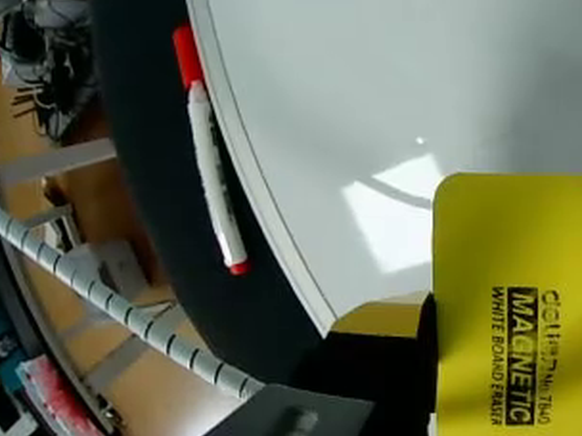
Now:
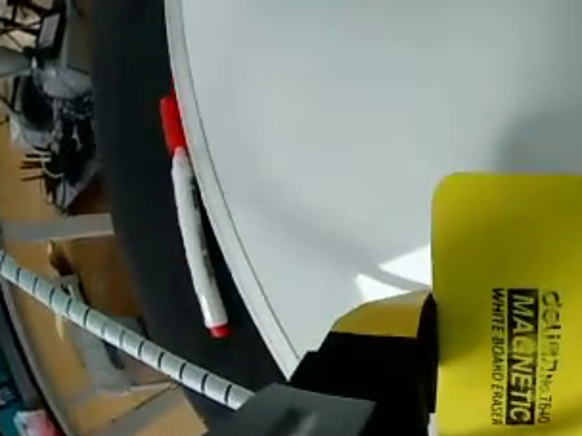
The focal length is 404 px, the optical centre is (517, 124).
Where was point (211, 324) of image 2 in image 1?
[230, 262]
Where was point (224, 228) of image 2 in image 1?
[246, 163]
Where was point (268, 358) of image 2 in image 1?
[289, 290]
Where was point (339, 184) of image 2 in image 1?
[370, 119]
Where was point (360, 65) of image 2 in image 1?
[395, 0]
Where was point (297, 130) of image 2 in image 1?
[325, 65]
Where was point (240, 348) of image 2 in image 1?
[259, 282]
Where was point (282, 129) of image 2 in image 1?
[309, 62]
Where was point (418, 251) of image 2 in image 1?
hidden
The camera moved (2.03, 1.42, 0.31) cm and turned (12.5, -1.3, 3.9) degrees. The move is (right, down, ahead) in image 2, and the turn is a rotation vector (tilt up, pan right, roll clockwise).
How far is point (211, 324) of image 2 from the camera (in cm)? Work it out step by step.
Match in image 1: (230, 262)
Lens distortion: too large to triangulate
Depth by eye: about 16.6 cm
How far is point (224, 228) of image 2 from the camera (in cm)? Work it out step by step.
Match in image 1: (246, 163)
Lens distortion: too large to triangulate
Depth by eye: about 17.8 cm
